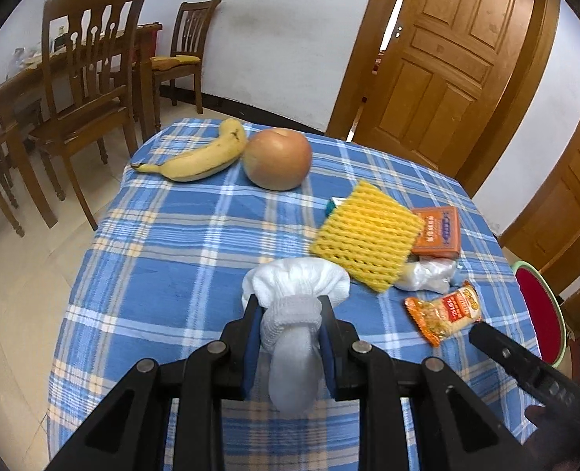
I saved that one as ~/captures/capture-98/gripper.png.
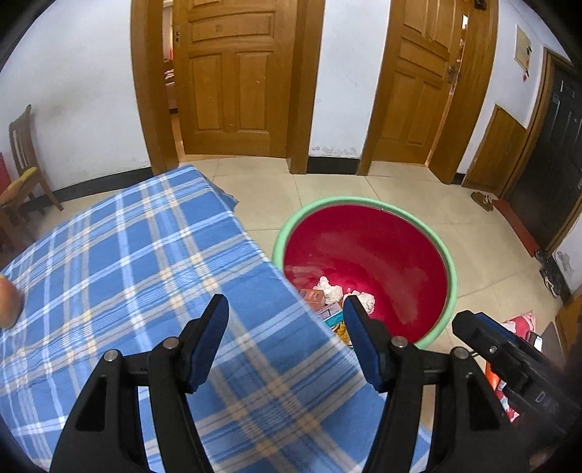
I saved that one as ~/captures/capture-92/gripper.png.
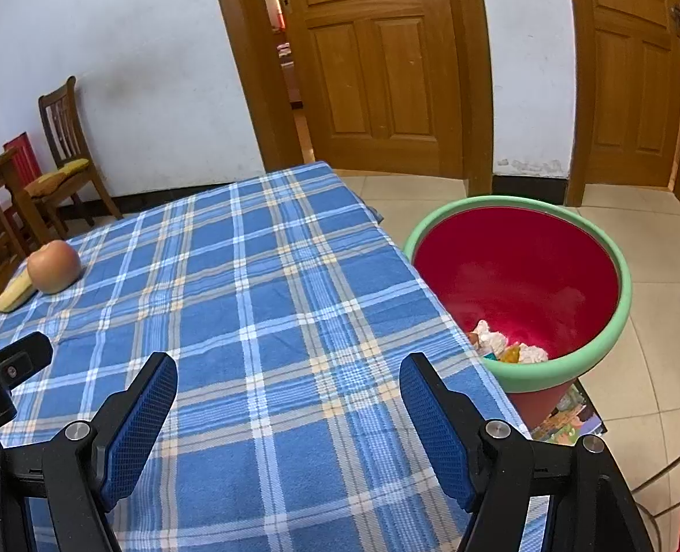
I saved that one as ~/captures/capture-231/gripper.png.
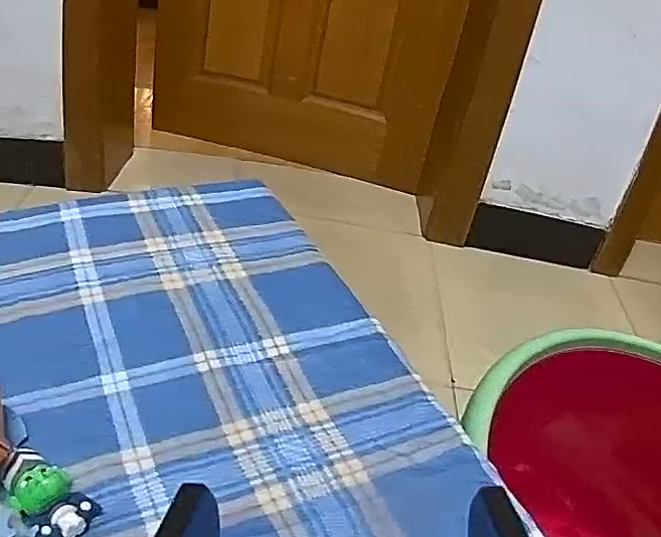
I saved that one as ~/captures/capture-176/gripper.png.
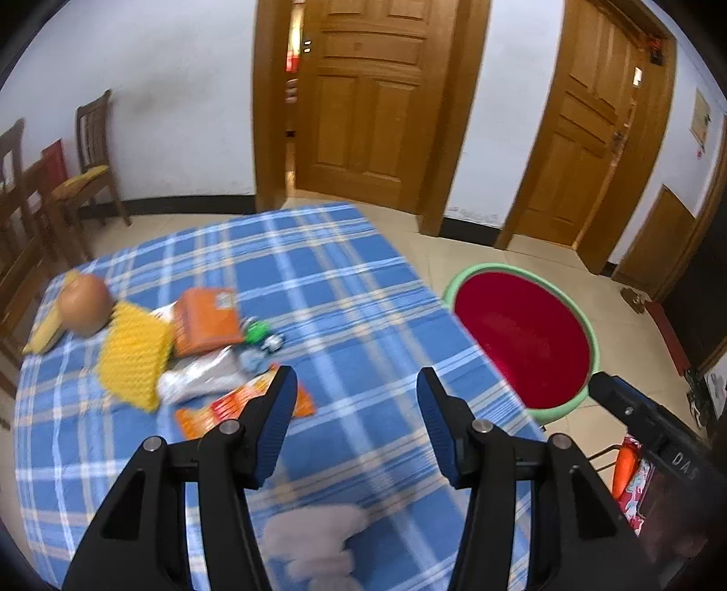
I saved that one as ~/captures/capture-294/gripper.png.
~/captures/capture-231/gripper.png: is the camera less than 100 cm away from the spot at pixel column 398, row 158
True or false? false
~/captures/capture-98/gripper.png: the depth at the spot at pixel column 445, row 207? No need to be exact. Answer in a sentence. I'd estimate 19 cm.
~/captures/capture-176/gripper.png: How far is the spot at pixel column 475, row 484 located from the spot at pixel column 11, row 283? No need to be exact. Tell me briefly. 27 cm or so.
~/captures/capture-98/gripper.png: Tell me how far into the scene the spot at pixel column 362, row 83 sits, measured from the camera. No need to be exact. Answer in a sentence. That's 115 cm.
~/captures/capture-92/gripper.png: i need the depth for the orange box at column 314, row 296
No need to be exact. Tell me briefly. Depth: 43 cm.
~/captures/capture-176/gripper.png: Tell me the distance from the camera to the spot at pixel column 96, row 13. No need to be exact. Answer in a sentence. Its depth is about 117 cm.
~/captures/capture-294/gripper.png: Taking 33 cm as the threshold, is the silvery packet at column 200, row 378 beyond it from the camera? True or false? false
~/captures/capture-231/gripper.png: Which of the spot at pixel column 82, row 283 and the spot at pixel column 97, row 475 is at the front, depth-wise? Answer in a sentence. That would be the spot at pixel column 97, row 475.
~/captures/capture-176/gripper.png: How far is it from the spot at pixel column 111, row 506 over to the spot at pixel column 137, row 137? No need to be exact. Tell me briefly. Approximately 158 cm.
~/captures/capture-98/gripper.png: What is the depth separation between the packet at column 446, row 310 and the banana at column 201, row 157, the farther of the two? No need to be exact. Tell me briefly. Roughly 5 cm.
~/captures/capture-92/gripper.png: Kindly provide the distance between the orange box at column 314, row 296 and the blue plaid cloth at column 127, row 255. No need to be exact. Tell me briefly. Looks like 34 cm.
